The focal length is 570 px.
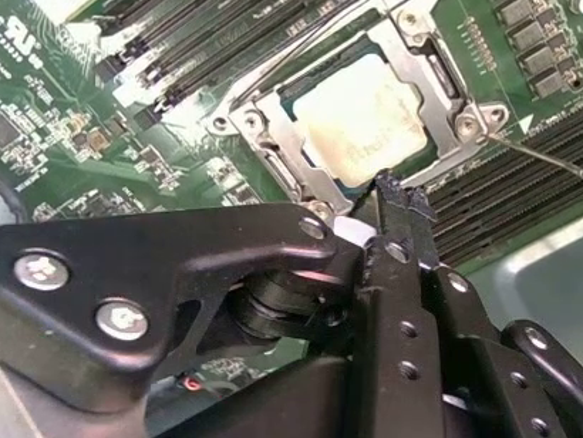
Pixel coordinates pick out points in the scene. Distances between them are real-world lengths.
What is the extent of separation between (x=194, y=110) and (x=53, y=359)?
16.9 centimetres

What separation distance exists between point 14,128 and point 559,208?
22.5cm

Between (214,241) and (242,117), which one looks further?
(242,117)

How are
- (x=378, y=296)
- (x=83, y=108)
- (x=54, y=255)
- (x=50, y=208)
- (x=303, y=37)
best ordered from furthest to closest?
(x=50, y=208) → (x=83, y=108) → (x=303, y=37) → (x=378, y=296) → (x=54, y=255)

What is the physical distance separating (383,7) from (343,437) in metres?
0.169

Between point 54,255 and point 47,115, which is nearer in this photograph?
point 54,255

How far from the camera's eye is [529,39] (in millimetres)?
198

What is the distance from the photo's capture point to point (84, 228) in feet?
0.274

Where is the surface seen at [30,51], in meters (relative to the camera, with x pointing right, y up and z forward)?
(-0.095, 0.061, 0.219)

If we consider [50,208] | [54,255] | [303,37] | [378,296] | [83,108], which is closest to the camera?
[54,255]

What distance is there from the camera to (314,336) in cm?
11.1

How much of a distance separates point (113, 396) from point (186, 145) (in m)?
0.172

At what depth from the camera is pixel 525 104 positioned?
0.707 feet

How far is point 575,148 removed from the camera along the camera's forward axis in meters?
0.218

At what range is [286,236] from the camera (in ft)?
0.345

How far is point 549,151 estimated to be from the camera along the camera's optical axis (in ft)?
0.730

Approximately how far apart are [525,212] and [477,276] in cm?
3.6

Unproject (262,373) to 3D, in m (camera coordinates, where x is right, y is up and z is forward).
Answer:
(-0.015, -0.079, 0.288)

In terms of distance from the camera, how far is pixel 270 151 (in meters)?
0.226

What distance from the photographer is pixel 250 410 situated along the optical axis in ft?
0.234

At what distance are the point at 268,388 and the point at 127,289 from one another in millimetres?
23

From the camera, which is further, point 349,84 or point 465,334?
point 349,84

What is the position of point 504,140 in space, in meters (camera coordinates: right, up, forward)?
(0.084, 0.031, 0.216)
